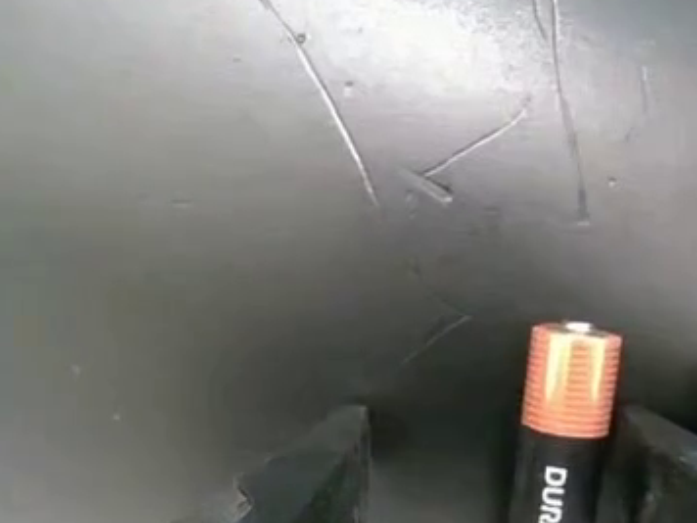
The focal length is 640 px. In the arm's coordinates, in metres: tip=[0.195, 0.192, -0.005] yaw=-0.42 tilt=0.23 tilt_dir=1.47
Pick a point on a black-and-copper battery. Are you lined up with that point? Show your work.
Black-and-copper battery: at (562, 390)
Spot straight below the gripper: (487, 420)
Offset right in the picture: about 0.012 m
Offset up in the picture: about 0.008 m
Picture right, in the arm's axes = (cos(yaw), sin(yaw)) = (cos(-0.42), sin(-0.42)) = (0.913, -0.408)
Picture up, in the arm's axes = (-sin(yaw), cos(yaw)) = (0.408, 0.913)
Move = offset right * picture right + offset up * picture up = 0.012 * (0.913, -0.408) + 0.008 * (0.408, 0.913) = (0.014, 0.002) m
New position = tip + move = (0.195, 0.192) + (0.014, 0.002) = (0.209, 0.194) m
Distance to move = sqrt(0.014^2 + 0.002^2) = 0.014 m
Lined up (within 0.02 m)? 0.014 < 0.02, so yes
